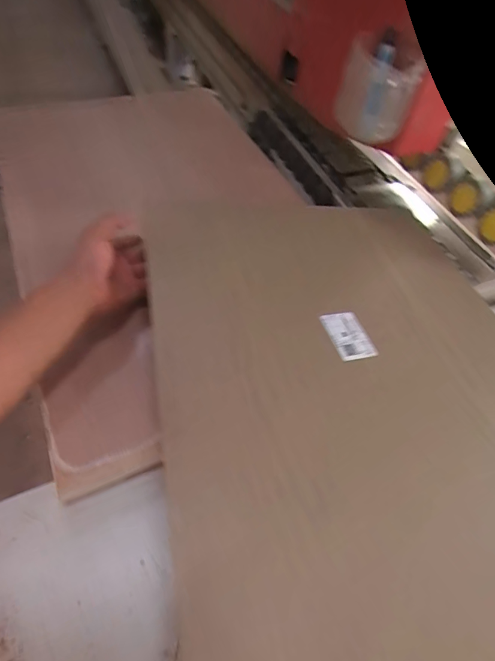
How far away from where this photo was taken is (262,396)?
0.34 meters

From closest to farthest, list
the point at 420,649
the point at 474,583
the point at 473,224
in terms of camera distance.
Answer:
the point at 420,649, the point at 474,583, the point at 473,224

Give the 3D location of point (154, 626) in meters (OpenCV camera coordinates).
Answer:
(-0.080, 0.253, 0.320)

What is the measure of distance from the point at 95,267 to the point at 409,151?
470 mm

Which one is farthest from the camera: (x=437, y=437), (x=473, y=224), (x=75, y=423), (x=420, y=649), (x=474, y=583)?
(x=473, y=224)

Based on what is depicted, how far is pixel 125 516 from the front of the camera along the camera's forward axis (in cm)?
36.6

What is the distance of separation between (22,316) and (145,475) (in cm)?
19.8

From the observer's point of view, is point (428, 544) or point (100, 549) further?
point (100, 549)

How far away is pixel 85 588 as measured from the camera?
0.33 meters

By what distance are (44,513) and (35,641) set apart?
0.10 m

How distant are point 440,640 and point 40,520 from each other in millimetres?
340

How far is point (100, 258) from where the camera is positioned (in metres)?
0.38

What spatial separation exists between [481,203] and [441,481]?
410 millimetres

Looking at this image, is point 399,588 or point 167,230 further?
point 167,230

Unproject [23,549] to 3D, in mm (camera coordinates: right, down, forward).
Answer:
(-205, 200, 343)

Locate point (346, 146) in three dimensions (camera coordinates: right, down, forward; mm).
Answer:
(188, -348, 711)

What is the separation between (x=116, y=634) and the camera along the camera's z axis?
1.030ft

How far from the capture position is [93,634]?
0.31 m

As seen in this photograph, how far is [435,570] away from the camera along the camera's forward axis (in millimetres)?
269

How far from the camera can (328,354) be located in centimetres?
37.4

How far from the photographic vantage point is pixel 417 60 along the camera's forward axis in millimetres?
452

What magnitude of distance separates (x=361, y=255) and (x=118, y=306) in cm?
31.3

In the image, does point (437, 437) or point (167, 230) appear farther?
point (167, 230)
